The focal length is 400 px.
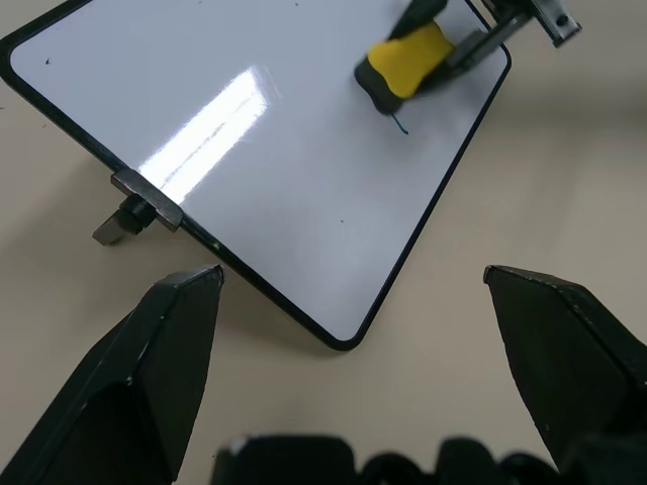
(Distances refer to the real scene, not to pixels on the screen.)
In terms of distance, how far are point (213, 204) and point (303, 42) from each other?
9.4 centimetres

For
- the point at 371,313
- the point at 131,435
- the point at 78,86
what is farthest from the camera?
the point at 371,313

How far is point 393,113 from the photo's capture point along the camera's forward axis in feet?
0.692

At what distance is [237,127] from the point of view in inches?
6.44

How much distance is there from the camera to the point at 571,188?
10.10 inches

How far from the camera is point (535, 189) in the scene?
0.255m

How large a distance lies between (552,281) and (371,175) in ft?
0.411

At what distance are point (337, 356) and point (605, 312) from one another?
0.126 meters

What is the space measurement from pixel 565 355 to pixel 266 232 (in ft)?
0.378

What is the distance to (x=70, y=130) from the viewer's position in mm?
134

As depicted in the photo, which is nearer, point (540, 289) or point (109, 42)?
point (540, 289)

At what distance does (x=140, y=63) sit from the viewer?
0.149m

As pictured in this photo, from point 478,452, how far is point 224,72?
0.533 ft

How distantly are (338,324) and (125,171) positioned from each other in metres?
0.101

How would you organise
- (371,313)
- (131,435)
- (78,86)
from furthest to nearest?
(371,313) → (78,86) → (131,435)

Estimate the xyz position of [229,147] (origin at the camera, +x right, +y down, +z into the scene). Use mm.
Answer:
(-37, -40, 161)

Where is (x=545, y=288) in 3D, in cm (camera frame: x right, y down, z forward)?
(4.4, 0.9, 7.8)

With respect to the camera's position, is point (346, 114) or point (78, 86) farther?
point (346, 114)

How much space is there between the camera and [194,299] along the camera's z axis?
8.2 centimetres

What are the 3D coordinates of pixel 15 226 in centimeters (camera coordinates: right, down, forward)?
(-15.6, -0.9, 20.1)

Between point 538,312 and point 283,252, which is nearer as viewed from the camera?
point 538,312

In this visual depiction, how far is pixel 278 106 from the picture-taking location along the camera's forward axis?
0.574 feet

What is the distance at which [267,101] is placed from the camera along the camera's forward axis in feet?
0.567
